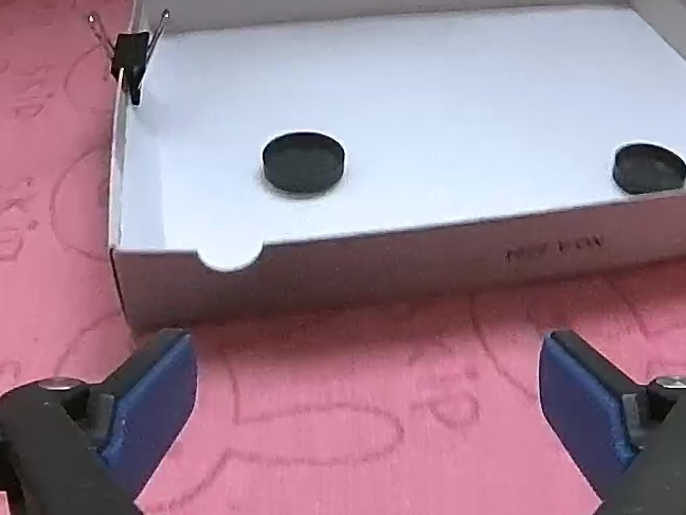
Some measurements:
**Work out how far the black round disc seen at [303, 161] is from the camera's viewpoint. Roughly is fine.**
33 centimeters

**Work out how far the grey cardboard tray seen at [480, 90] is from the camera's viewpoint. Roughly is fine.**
39 centimeters

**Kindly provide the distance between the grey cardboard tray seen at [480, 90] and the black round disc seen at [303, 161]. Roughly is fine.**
11 centimeters

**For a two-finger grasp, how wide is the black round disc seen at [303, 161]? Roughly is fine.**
3 centimeters

